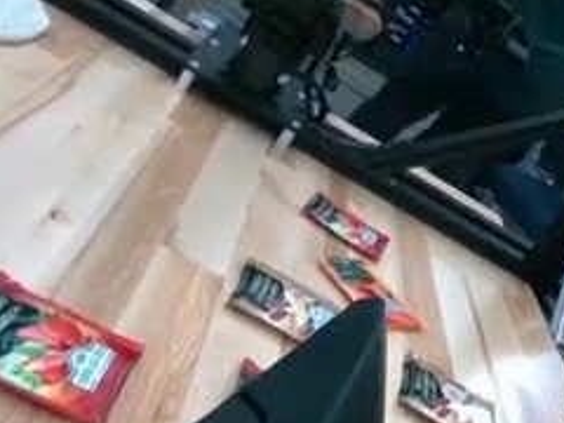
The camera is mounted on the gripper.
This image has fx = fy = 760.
Prompt: What distance is the spot at pixel <478, 233> from the camera at? Answer in a sentence.
Response: From the look of it, the spot at pixel <478, 233> is 31.4 inches from the camera.

Prompt: I'd like the distance from the camera to the spot at pixel <440, 222>. Answer in a sentence.
Response: The spot at pixel <440, 222> is at a depth of 31.0 inches.

Prompt: I'd like the distance from the camera to the spot at pixel <388, 168>. Answer in a sentence.
Response: The camera sees the spot at pixel <388, 168> at a depth of 30.7 inches.

Prompt: in the picture how much farther away the spot at pixel <280, 200> is than the spot at pixel <81, 240>
Answer in a sentence.
Response: Compared with the spot at pixel <81, 240>, the spot at pixel <280, 200> is farther from the lens by 7.4 inches.

Prompt: The spot at pixel <492, 372> vs the spot at pixel <435, 177>: is the first one nearer the camera? Answer yes or no.
Response: Yes

